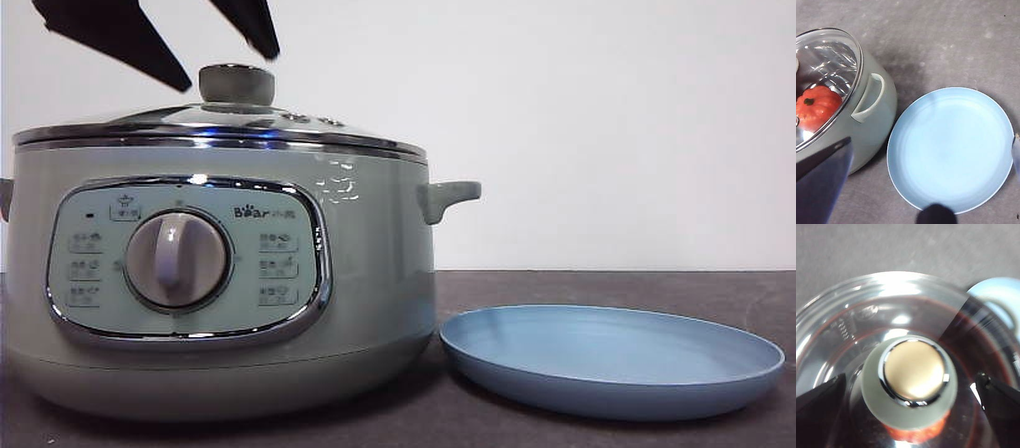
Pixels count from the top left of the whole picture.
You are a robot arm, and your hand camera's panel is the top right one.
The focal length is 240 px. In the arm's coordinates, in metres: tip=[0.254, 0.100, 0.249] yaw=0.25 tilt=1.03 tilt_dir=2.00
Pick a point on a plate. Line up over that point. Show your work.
Plate: at (952, 148)
Where the gripper would land: (981, 217)
Gap right in the picture: about -0.032 m
Gap up in the picture: about 0.100 m
Picture right, in the arm's axes = (cos(yaw), sin(yaw)) = (cos(0.25), sin(0.25)) = (0.969, 0.247)
Picture up, in the arm's axes = (-sin(yaw), cos(yaw)) = (-0.247, 0.969)
Move = gap right * picture right + gap up * picture up = -0.032 * (0.969, 0.247) + 0.100 * (-0.247, 0.969) = (-0.056, 0.089) m
Target = tip + move = (0.254, 0.100) + (-0.056, 0.089) = (0.198, 0.189) m
Distance to move = sqrt((-0.056)^2 + 0.089^2) = 0.105 m
Lined up before the move (within 0.02 m)? 0.105 >= 0.02, so no
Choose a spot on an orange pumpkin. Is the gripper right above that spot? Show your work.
Orange pumpkin: at (816, 107)
Where the gripper would land: (981, 217)
Gap right in the picture: about -0.228 m
Gap up in the picture: about 0.150 m
Picture right, in the arm's axes = (cos(yaw), sin(yaw)) = (cos(0.25), sin(0.25)) = (0.969, 0.247)
Picture up, in the arm's axes = (-sin(yaw), cos(yaw)) = (-0.247, 0.969)
Move = gap right * picture right + gap up * picture up = -0.228 * (0.969, 0.247) + 0.150 * (-0.247, 0.969) = (-0.258, 0.089) m
Target = tip + move = (0.254, 0.100) + (-0.258, 0.089) = (-0.004, 0.189) m
Distance to move = sqrt((-0.258)^2 + 0.089^2) = 0.273 m
Lined up (within 0.02 m)? 0.273 >= 0.02, so no
